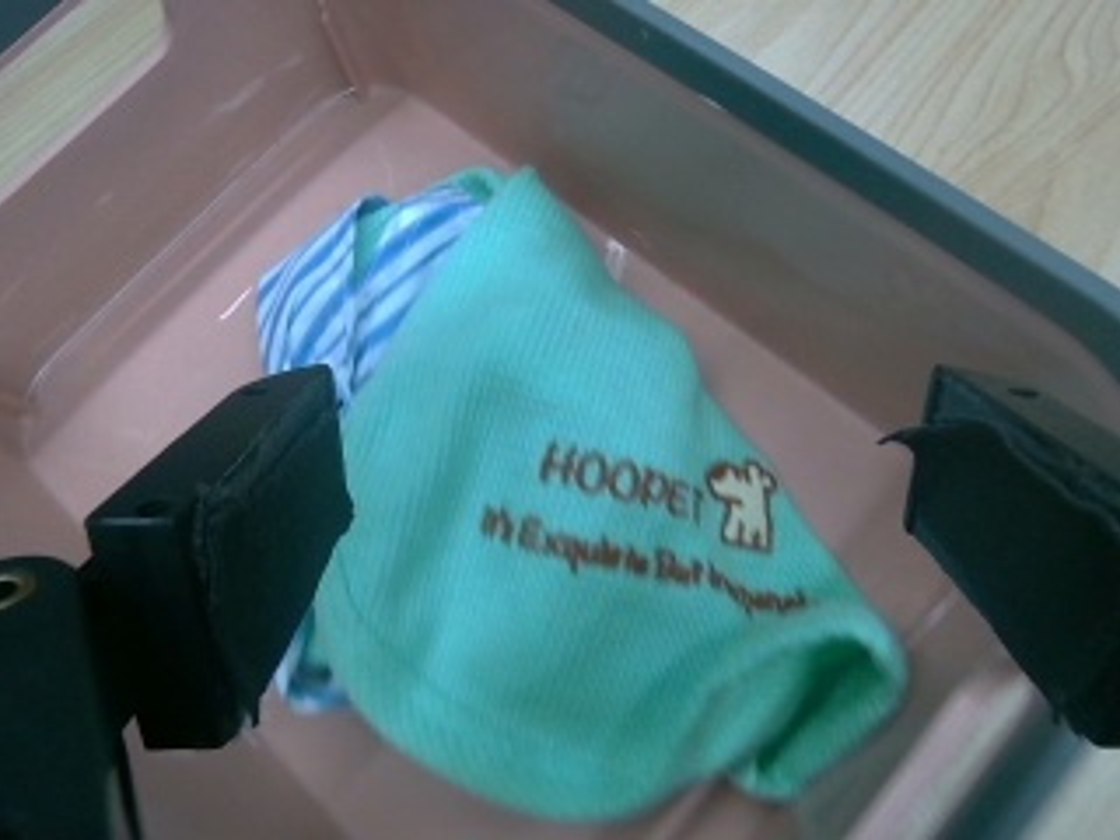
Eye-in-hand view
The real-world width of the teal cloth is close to 5.9 inches.
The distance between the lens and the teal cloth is 7.5 inches.
